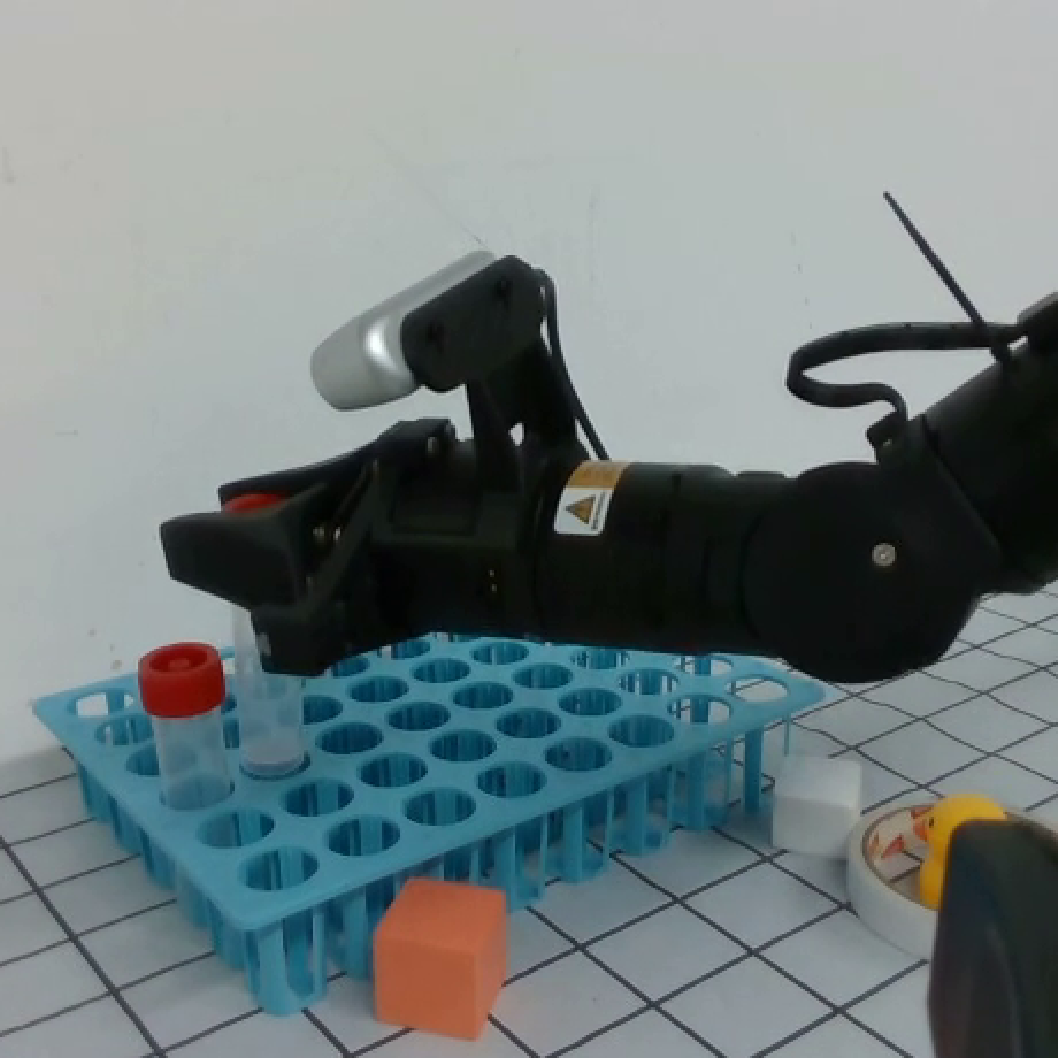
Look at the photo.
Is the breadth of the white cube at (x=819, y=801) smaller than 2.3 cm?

No

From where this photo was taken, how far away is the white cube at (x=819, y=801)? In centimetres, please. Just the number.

58.4

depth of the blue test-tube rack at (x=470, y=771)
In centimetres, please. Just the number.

53.8

